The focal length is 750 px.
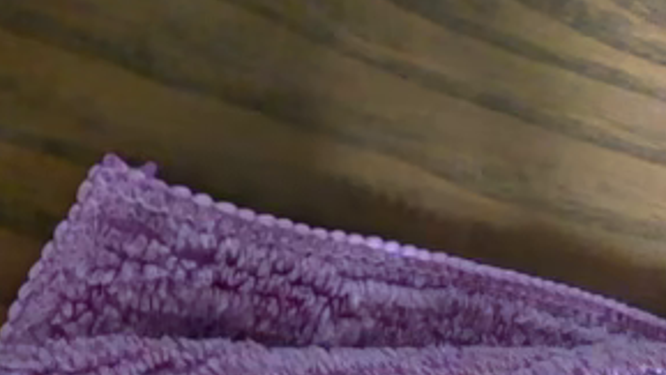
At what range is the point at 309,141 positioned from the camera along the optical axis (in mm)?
101

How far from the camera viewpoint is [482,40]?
0.109m

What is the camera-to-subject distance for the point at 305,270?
10.0cm

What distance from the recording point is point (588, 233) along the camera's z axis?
13.0cm

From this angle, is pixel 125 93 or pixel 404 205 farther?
pixel 404 205

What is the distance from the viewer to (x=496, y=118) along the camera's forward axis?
0.114 metres

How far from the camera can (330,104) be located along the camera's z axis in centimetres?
10.1

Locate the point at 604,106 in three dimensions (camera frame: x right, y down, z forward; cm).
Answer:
(4.0, -1.2, 12.3)

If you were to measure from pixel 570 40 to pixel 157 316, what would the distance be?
0.071 metres

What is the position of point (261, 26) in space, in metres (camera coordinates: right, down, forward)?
(-0.009, -0.020, 0.093)

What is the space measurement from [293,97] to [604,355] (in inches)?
2.49

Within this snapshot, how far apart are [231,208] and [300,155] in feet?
0.039

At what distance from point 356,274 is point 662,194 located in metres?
0.060

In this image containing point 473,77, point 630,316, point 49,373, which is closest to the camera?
point 49,373

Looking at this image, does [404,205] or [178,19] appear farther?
[404,205]

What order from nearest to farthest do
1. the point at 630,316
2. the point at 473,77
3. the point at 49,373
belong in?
the point at 49,373 → the point at 473,77 → the point at 630,316

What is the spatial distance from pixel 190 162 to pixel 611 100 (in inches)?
2.63

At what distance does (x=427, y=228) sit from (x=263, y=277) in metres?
0.029

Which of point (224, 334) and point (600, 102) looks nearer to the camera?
point (224, 334)

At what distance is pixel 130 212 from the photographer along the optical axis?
89 millimetres

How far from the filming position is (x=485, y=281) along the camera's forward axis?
118mm

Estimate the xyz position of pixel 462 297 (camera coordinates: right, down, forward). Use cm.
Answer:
(1.8, 1.6, 11.5)

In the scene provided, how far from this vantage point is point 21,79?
0.081 m
